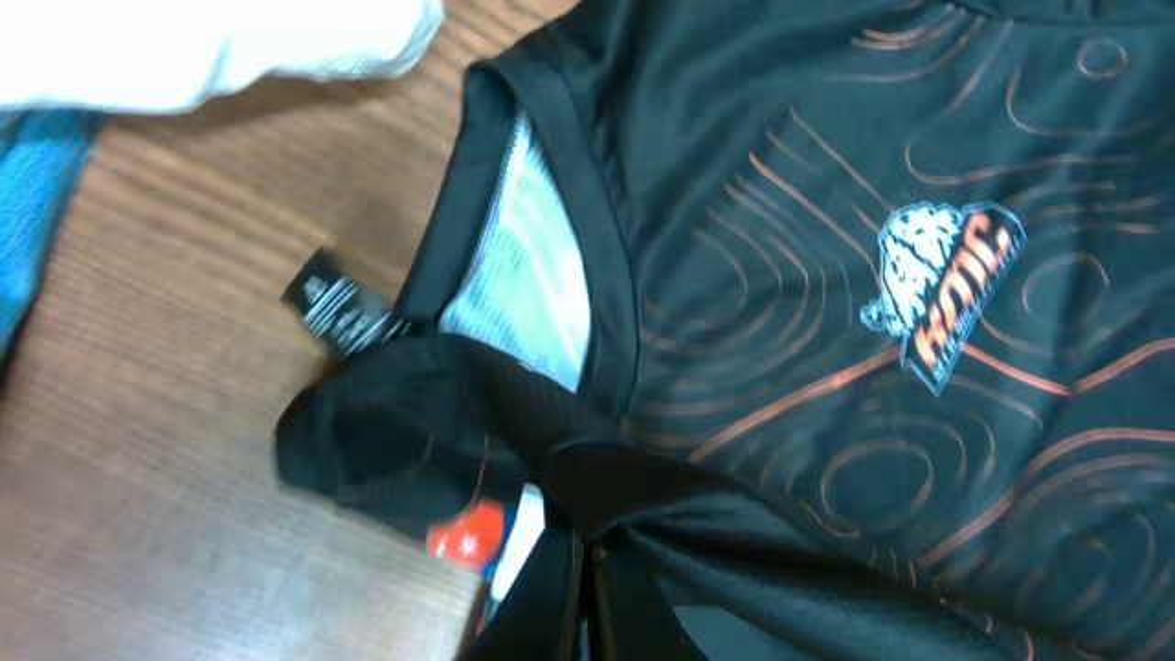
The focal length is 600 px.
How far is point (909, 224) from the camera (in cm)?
23.2
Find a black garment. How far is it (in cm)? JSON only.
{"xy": [757, 125], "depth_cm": 21.7}
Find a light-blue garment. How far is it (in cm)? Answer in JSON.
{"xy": [46, 136], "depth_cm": 16.4}
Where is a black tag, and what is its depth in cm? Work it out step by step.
Pixel: (349, 318)
Edge pixels: (297, 275), (379, 342)
Size in pixels = √((379 − 297)² + (342 − 275)²) = 106 px
Actual size ≈ 3.4 cm
Distance = focal length × actual size / size in pixels = 600 × 3.4 / 106 = 19.2 cm
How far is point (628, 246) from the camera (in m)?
0.211
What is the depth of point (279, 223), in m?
0.188
